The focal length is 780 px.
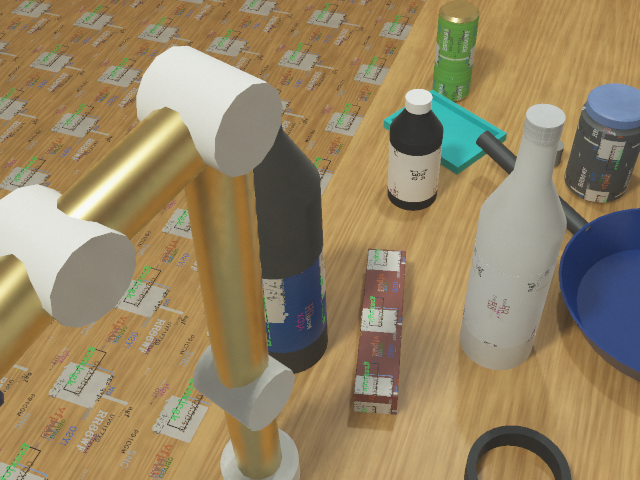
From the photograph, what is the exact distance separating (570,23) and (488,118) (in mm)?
282

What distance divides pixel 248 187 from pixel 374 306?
0.390 metres

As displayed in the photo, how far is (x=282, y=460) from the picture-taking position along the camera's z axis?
0.709 meters

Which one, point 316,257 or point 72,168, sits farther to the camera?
point 72,168

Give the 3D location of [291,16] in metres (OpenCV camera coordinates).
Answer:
(-0.088, -0.690, 2.412)

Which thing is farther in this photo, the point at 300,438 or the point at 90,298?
the point at 300,438

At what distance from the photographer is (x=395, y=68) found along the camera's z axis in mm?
1170

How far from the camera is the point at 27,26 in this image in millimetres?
2427

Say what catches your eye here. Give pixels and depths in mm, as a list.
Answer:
- bottle (516,250): 673 mm

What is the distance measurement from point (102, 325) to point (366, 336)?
97.5 centimetres

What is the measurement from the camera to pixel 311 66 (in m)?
2.230

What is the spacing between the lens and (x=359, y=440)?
0.758m

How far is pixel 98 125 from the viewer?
2082mm

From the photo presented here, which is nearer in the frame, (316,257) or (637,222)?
(316,257)

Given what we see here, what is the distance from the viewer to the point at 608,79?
44.60 inches

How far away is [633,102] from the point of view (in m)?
0.888

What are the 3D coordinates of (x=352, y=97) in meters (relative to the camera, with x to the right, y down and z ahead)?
(0.088, -0.388, 2.126)

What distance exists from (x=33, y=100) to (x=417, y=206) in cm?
155.3
